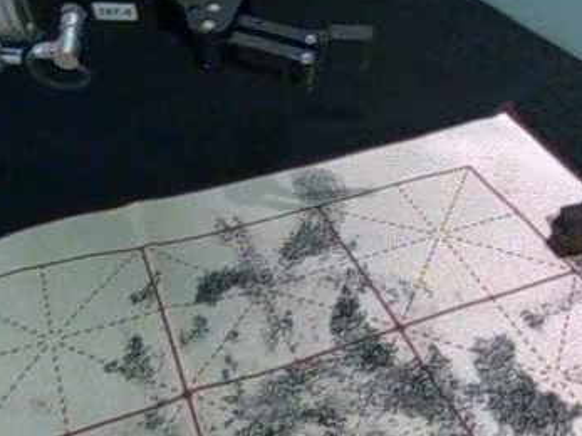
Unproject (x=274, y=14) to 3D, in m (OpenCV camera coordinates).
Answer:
(-0.014, -0.175, 0.584)

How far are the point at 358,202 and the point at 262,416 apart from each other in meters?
0.148

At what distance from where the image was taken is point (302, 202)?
14.69 inches

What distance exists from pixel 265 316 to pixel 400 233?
3.50 inches

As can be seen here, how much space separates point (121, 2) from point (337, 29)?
92 mm

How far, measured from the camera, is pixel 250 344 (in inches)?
11.53

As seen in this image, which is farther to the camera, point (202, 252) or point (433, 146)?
point (433, 146)

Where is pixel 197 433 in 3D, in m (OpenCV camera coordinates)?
(-0.037, 0.085, 0.258)

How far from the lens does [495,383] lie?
0.269 m

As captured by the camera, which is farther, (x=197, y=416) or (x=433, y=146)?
(x=433, y=146)

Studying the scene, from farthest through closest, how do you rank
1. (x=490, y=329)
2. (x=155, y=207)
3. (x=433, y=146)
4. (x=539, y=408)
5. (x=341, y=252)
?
(x=433, y=146) → (x=155, y=207) → (x=341, y=252) → (x=490, y=329) → (x=539, y=408)

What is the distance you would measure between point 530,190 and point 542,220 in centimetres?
2.7

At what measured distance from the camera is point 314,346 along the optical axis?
29.0 centimetres

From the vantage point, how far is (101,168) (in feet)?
1.331

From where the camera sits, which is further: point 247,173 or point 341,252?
point 247,173

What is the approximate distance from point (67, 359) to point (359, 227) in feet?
0.522

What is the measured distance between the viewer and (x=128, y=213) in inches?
14.54

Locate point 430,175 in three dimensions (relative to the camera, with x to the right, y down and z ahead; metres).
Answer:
(0.082, -0.025, 0.388)

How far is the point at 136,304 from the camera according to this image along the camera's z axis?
0.315m

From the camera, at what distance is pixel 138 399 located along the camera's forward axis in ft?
0.893

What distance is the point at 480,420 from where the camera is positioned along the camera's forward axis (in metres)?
0.255

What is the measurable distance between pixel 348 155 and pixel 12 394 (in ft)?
0.752

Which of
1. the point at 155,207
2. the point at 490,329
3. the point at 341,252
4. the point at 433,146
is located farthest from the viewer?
the point at 433,146
